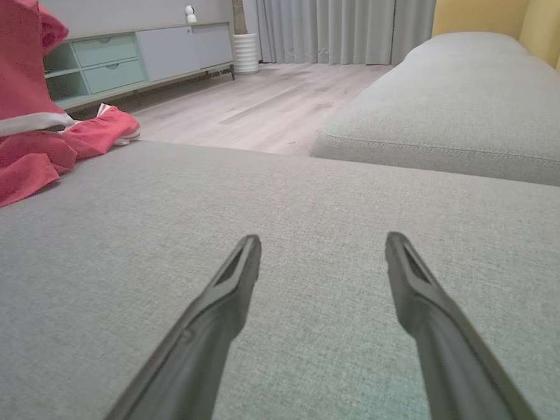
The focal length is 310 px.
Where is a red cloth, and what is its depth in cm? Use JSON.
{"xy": [12, 164], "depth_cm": 31.7}
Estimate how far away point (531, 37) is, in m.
1.623
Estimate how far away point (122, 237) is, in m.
0.240
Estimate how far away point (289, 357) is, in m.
0.150
